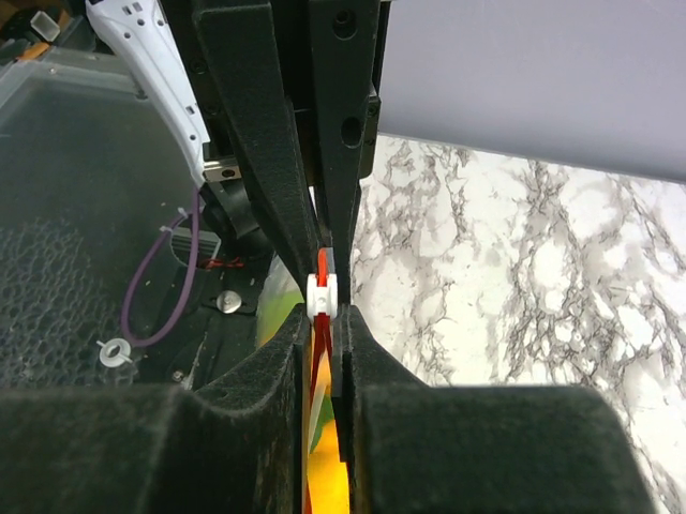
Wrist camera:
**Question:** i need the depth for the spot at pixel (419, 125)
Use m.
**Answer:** Depth: 0.693m.

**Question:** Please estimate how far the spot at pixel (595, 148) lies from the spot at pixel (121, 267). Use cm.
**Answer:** That's roughly 71.9cm.

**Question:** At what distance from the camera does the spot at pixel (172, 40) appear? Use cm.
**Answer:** Estimated at 41.5cm.

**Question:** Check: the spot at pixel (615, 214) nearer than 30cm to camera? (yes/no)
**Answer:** No

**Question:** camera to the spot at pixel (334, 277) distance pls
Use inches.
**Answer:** 5.4in.

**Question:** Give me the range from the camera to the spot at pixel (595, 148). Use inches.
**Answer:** It's about 26.2in away.

